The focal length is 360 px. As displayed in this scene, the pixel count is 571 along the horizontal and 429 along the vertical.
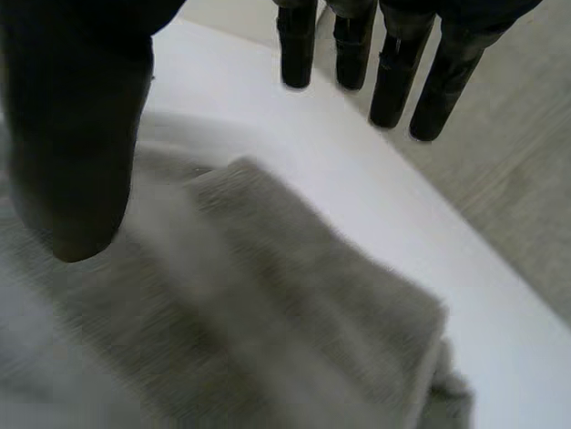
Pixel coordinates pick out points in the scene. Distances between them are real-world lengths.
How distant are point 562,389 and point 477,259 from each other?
197 millimetres

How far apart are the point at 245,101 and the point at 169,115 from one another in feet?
0.50

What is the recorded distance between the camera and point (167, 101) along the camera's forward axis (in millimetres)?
450

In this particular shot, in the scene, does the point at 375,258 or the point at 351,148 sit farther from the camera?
the point at 351,148

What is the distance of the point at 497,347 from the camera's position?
42.2cm

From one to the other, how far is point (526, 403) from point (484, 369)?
0.05 m

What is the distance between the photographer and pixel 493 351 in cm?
41.3

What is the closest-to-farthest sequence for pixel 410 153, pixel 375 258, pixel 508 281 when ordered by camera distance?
pixel 375 258
pixel 508 281
pixel 410 153

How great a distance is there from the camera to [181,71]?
52.1 cm

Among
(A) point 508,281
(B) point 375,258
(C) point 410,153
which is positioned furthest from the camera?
(C) point 410,153

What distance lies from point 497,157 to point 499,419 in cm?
42.9

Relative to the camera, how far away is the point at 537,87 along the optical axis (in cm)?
56.2

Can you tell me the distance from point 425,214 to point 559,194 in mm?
198

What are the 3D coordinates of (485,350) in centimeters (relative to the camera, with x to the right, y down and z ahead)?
(22.8, 15.4, 40.7)

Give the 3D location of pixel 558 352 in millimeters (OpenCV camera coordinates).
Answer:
(367, 185, 482)

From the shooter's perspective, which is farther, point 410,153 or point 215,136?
point 410,153

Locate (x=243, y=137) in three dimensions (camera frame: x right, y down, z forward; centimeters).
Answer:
(-5.6, -10.4, 48.2)

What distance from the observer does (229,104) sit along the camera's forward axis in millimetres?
523

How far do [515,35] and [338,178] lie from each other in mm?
385

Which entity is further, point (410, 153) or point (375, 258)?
point (410, 153)

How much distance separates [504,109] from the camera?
598 millimetres

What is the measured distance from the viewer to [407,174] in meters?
0.68

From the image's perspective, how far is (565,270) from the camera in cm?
54.9
